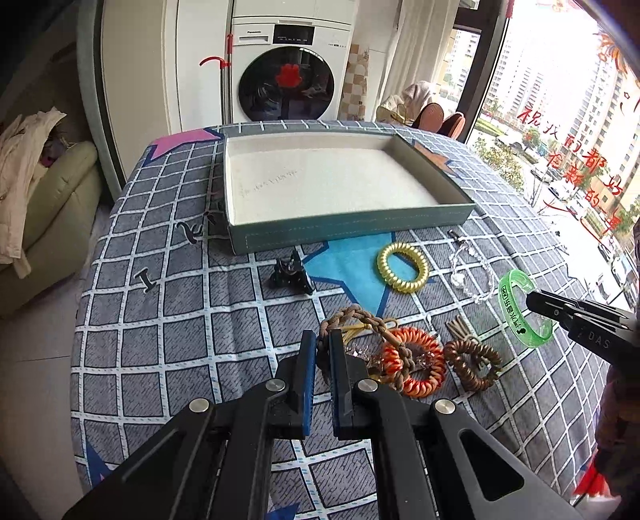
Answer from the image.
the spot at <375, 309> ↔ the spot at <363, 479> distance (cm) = 12.9
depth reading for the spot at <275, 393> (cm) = 7.0
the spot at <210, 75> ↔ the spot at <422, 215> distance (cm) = 122.1
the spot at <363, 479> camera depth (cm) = 11.4
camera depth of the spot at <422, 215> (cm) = 24.6
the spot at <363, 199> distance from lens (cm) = 28.0
